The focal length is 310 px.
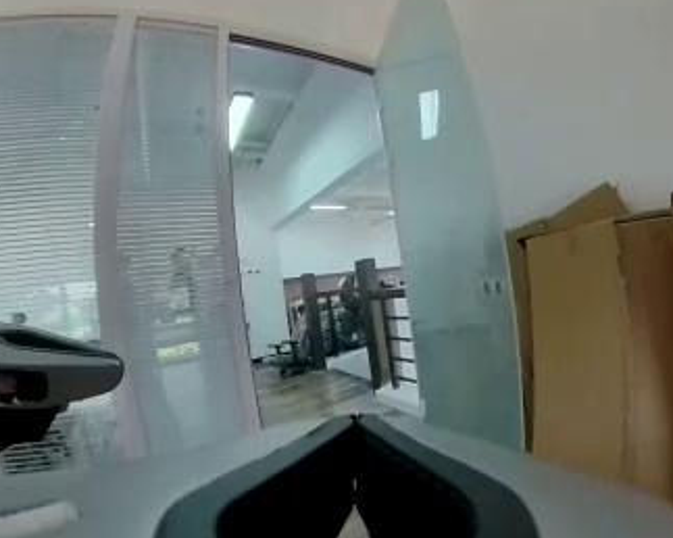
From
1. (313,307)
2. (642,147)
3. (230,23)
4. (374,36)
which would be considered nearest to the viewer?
(642,147)

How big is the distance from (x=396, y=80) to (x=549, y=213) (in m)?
0.888

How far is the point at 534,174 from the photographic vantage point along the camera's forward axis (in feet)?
3.707

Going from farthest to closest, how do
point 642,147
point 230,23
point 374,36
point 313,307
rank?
point 313,307
point 374,36
point 230,23
point 642,147

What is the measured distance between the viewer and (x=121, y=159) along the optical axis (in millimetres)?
963

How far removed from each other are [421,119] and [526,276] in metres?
0.702

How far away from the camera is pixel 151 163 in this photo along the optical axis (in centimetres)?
101.5

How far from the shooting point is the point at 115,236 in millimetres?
939

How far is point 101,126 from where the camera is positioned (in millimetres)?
922

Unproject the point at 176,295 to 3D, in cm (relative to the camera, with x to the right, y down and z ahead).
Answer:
(-55.1, 9.1, 102.9)

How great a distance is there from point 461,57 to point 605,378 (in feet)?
3.378

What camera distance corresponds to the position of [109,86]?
93.6 centimetres

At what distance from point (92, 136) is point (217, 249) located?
0.609 m

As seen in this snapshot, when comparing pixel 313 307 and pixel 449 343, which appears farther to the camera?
pixel 313 307

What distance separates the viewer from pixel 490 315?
851 millimetres

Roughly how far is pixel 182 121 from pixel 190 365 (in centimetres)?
89.3

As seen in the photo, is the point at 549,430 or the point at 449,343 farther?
the point at 449,343

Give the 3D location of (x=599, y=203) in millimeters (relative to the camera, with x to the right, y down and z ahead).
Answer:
(912, -226, 871)

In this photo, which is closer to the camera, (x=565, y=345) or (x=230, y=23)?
(x=565, y=345)

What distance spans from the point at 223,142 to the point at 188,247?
430mm

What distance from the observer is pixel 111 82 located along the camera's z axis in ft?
3.087

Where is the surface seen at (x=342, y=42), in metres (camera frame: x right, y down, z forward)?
(0.016, -1.226, 1.481)

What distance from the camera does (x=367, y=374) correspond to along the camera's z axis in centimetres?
323.6
